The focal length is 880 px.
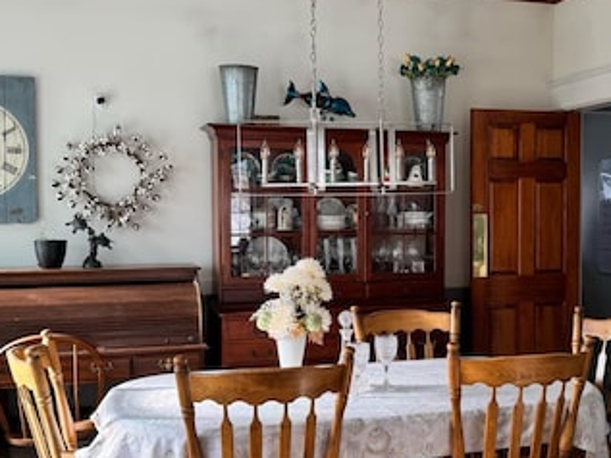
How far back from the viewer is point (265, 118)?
489 centimetres

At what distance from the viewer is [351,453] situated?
288cm

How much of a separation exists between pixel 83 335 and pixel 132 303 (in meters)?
0.28

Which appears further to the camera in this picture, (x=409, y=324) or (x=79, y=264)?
(x=79, y=264)

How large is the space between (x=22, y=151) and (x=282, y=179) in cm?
137

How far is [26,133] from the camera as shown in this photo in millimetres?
4802

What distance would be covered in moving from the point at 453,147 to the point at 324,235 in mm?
1010

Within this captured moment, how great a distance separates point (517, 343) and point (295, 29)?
7.41 feet

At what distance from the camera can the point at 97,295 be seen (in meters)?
4.43

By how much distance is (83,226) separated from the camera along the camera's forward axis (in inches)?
189

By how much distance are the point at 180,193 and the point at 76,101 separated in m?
0.73

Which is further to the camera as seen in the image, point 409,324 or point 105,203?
point 105,203

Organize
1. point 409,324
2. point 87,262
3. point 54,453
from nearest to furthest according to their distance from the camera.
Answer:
1. point 54,453
2. point 409,324
3. point 87,262

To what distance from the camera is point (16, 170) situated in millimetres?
4798

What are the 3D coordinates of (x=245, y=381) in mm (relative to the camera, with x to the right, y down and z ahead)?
(-162, 424, 2441)

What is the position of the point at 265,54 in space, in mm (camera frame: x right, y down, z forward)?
(-223, -992, 5082)

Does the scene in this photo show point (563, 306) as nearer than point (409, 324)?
No

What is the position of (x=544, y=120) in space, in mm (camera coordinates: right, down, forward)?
(1421, -648, 5131)

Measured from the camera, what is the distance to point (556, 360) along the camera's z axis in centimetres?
267

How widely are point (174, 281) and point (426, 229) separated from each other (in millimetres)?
1474

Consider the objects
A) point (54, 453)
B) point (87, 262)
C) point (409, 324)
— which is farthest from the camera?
point (87, 262)

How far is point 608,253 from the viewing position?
264 inches

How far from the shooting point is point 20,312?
431 centimetres
